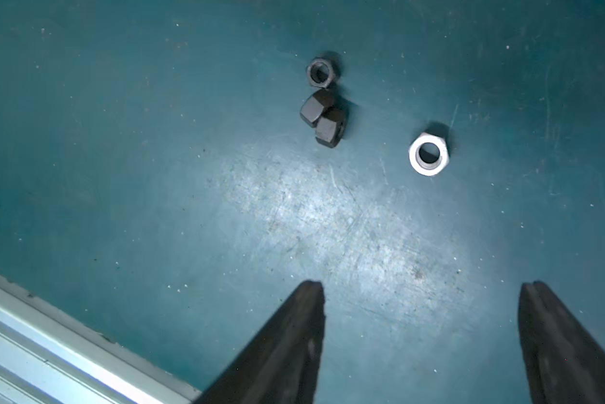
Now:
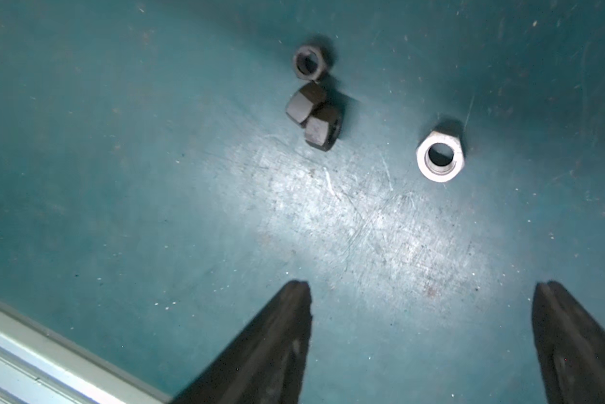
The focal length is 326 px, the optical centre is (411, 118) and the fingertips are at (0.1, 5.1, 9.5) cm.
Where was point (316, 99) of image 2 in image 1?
[326, 103]
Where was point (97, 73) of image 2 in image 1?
[131, 77]
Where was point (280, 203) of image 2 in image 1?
[288, 194]
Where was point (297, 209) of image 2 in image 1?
[303, 199]
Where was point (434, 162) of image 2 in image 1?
[423, 159]
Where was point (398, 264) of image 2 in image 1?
[390, 249]
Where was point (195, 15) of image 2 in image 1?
[224, 30]
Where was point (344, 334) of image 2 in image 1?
[340, 314]
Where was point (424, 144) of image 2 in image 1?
[416, 144]
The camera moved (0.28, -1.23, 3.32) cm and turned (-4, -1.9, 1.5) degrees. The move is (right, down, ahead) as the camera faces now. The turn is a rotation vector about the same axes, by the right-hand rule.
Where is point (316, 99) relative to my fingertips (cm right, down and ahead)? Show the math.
Same point in image 1: (326, 103)
Lens distortion: small
Without the rotation = (326, 103) rotated by (4, 1.9, -1.5) degrees = (336, 82)
Parallax in x = 336 - 316 = 20 px
Pixels from centre = 336 - 411 = -75 px
Depth = (focal length * move right - pixels from centre * move ahead) / parallax = (326 * 0.28 - (-75) * 3.32) / 20 = (91.28 - (-249)) / 20 = 340.28 / 20 = 17.0 cm
Right of the camera = (x - centre x) * depth / focal length = (316 - 411) * 17.0 / 326 = -5.0 cm
Down from the camera = (y - centre y) * depth / focal length = (99 - 118) * 17.0 / 326 = -1.0 cm
Offset = (right, down, depth) - fingertips = (-5.0, -1.0, 17.0) - (0.1, 5.1, 9.5) = (-5.1, -6.1, 7.5) cm
Would the fingertips close on that exact spot? no
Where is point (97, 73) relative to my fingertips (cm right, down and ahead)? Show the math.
Same point in image 1: (131, 77)
Lens distortion: small
Without the rotation = (131, 77) rotated by (4, 1.9, -1.5) degrees = (145, 62)
Parallax in x = 145 - 97 = 48 px
Pixels from centre = 145 - 411 = -266 px
Depth = (focal length * move right - pixels from centre * move ahead) / parallax = (326 * 0.28 - (-266) * 3.32) / 48 = (91.28 - (-883.12)) / 48 = 974.4 / 48 = 20.3 cm
Right of the camera ~ -19.7 cm
Down from the camera ~ -2.6 cm
Offset = (right, down, depth) - fingertips = (-19.7, -2.6, 20.3) - (0.1, 5.1, 9.5) = (-19.8, -7.7, 10.8) cm
Would the fingertips close on that exact spot? no
